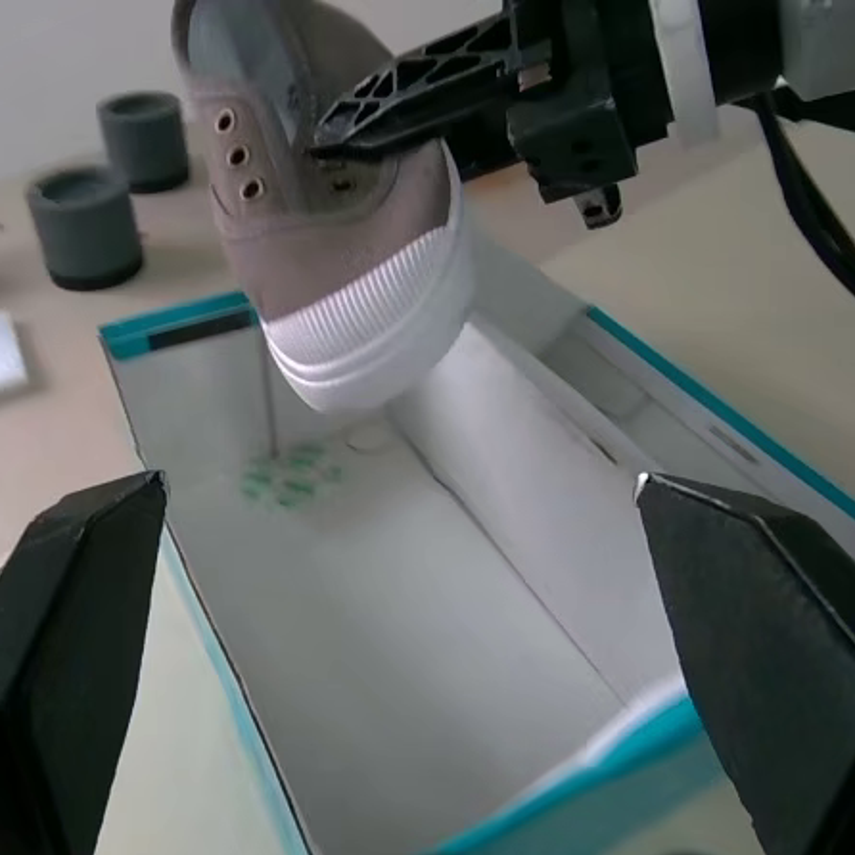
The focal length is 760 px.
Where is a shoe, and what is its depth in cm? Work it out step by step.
Pixel: (332, 211)
Edge pixels: (215, 218), (452, 161)
Apparent span = sqrt((452 - 215)**2 + (218 - 161)**2) = 244 px
Actual span ~ 7.2 cm
Depth = focal length * actual span / apparent span = 760 * 7.2 / 244 = 22.4 cm
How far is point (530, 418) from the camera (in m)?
0.251
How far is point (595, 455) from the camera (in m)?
0.227
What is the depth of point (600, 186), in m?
0.197
